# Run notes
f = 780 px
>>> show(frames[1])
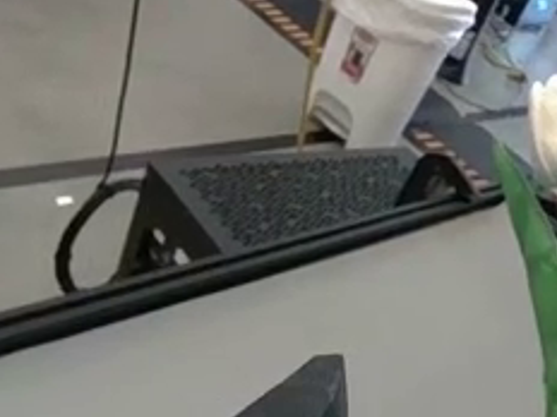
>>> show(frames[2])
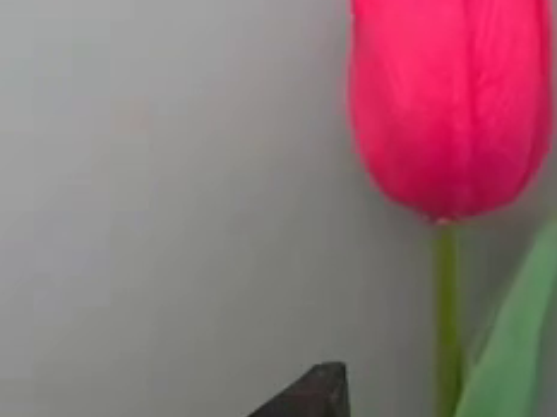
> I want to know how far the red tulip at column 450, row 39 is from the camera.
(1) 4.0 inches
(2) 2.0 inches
(1) 4.0 inches
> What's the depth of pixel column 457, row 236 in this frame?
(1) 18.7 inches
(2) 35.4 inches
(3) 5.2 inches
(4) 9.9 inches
(3) 5.2 inches
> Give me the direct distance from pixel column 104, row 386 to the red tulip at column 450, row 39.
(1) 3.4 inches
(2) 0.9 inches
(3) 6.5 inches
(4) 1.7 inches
(1) 3.4 inches
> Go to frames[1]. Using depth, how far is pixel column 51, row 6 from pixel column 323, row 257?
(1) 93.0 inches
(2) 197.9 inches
(1) 93.0 inches
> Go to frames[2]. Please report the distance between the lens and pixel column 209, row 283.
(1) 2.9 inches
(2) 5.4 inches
(2) 5.4 inches
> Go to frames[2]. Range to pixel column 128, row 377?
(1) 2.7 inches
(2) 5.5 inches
(2) 5.5 inches
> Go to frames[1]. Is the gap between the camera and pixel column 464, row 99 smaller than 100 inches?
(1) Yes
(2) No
(2) No
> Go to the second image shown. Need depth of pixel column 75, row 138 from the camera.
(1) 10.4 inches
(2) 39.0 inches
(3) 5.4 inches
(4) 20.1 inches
(3) 5.4 inches
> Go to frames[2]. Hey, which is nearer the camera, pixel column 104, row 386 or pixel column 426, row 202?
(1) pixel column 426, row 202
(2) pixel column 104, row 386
(1) pixel column 426, row 202
